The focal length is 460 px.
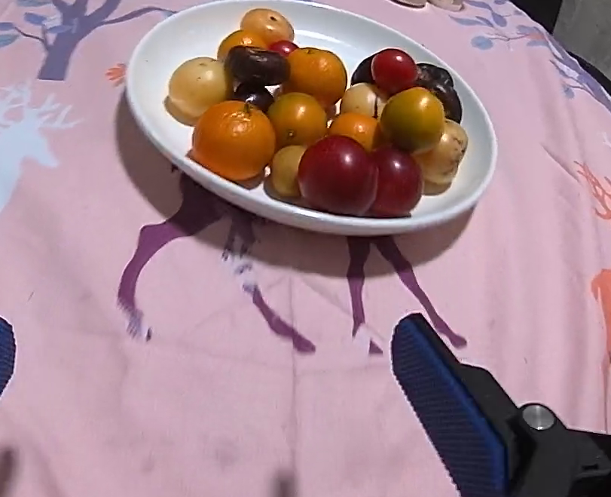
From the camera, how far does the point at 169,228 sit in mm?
238

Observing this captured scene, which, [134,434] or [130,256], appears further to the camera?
[130,256]

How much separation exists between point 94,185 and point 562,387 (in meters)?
0.293

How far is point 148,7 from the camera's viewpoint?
381mm

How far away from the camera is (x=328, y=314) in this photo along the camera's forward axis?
0.755 feet

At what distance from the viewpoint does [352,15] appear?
0.378 meters

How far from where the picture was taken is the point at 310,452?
0.185 m

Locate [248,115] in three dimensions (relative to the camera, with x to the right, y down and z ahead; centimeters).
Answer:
(-2.9, -7.1, 23.8)

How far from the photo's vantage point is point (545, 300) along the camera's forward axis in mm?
264

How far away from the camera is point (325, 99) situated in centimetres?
29.6

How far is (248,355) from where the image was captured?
20.6 centimetres

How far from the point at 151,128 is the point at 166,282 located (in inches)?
3.25

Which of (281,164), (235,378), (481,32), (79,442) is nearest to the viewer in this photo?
(79,442)

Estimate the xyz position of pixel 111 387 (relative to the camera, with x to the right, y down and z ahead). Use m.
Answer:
(-0.079, 0.061, 0.179)

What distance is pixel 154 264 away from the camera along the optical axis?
8.75 inches

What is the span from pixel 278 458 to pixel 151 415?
0.056 m

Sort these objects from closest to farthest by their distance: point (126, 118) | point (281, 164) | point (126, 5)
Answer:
point (281, 164), point (126, 118), point (126, 5)

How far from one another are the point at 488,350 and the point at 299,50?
22.3 cm

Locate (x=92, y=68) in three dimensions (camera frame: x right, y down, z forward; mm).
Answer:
(-161, -138, 309)

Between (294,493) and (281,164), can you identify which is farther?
(281,164)

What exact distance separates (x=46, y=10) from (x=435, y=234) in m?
0.406

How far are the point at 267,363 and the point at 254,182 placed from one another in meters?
0.105
